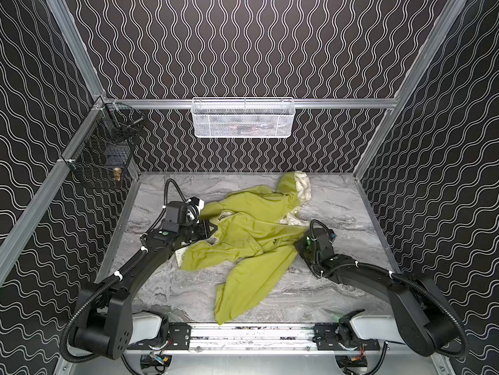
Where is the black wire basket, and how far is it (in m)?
(101, 152), 0.955 m
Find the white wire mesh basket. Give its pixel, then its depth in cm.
(271, 120), 95.9 cm
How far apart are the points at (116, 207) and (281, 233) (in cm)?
75.5
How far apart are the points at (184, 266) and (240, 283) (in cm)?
22.7
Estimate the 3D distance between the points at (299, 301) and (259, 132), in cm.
64.9
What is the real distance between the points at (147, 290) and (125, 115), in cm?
72.9
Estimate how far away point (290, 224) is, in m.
0.967
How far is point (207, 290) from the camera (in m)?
0.854
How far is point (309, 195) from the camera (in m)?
1.087
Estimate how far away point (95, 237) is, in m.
0.921
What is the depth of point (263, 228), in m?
1.005
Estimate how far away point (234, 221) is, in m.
0.936
